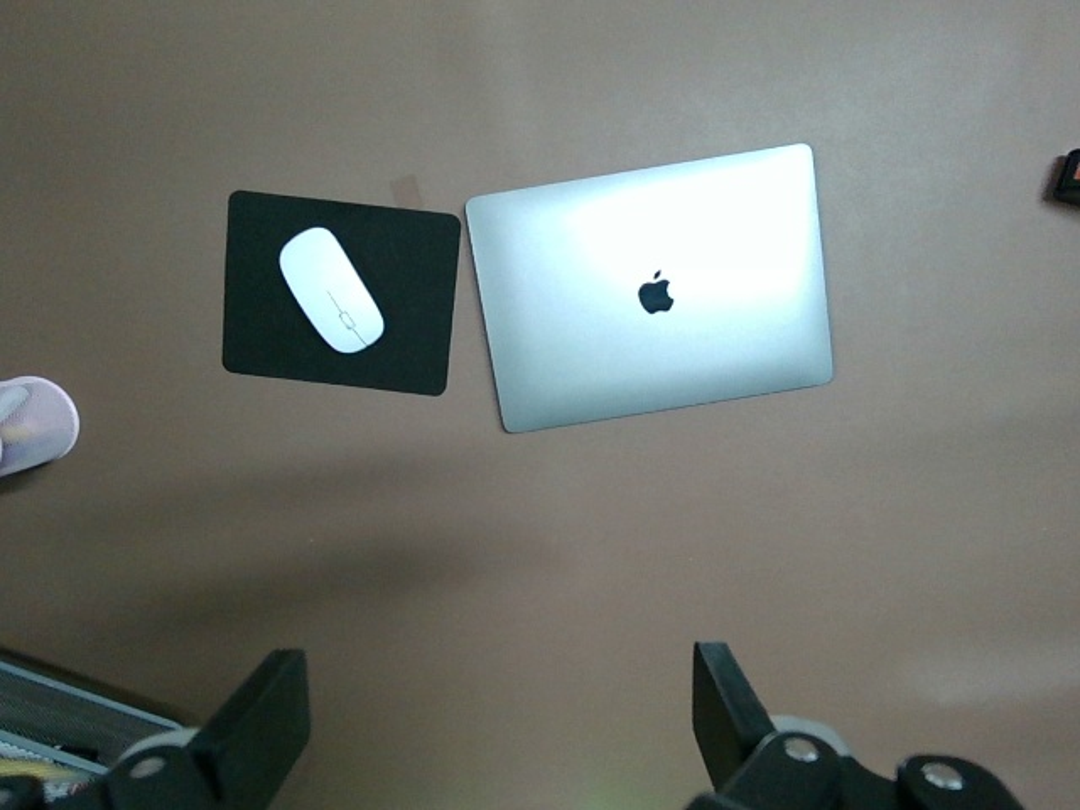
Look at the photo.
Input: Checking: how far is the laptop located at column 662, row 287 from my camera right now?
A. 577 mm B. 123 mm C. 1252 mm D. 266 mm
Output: A
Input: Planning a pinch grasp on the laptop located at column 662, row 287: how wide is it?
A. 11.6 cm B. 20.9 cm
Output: B
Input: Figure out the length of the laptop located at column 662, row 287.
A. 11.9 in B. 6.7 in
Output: A
